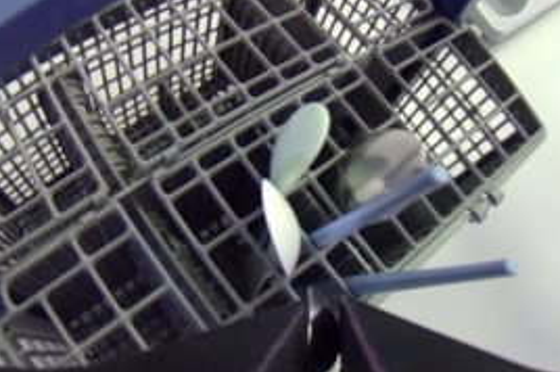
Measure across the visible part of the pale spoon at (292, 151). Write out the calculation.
Real span ≈ 2.6 cm
Opposite edges: (272, 182), (323, 106)
Span in pixels = sqrt((323 - 272)^2 + (182 - 106)^2) = 92 px
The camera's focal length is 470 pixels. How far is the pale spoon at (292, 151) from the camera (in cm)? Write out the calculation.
Depth = focal length * real span / span in pixels = 470 * 2.6 / 92 = 13.3 cm
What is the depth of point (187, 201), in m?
0.14
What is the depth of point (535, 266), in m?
0.31
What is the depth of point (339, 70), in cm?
17.3
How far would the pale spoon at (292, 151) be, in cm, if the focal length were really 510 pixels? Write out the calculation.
Depth = focal length * real span / span in pixels = 510 * 2.6 / 92 = 14.4 cm
